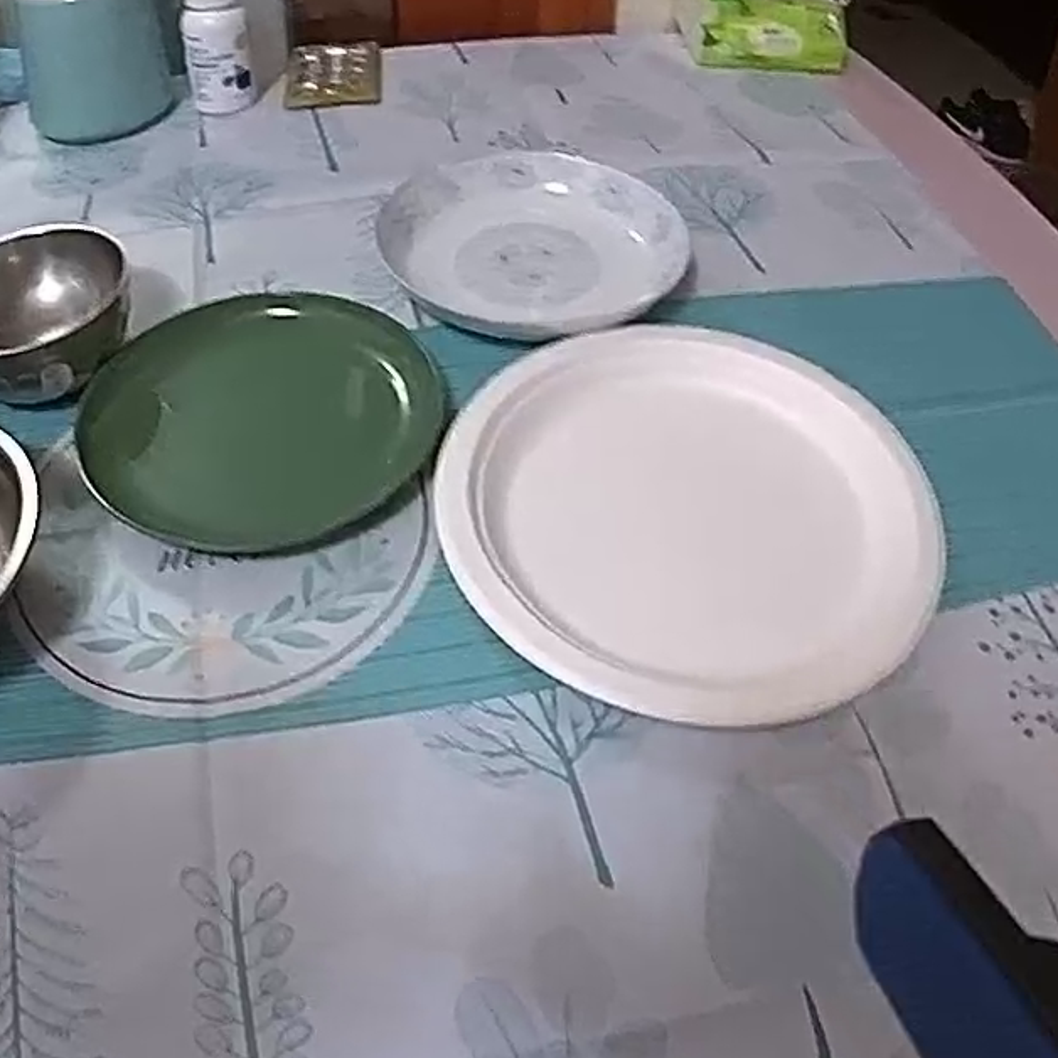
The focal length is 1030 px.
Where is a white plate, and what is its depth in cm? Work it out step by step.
Location: (688, 524)
Opposite edges: (450, 433), (930, 617)
Size in pixels = √((930 - 450)² + (617 - 433)²) = 514 px
Real size ≈ 22.4 cm
Distance from the camera = focal length × real size / size in pixels = 1030 × 22.4 / 514 = 44.9 cm
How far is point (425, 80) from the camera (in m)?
0.747
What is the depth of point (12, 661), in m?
0.407
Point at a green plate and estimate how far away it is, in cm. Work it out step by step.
Location: (267, 418)
Opposite edges: (76, 424), (443, 424)
Size in pixels = 443 - 76 = 367 px
Real size ≈ 17.6 cm
Distance from the camera = focal length × real size / size in pixels = 1030 × 17.6 / 367 = 49.4 cm
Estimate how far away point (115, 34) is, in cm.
64.7
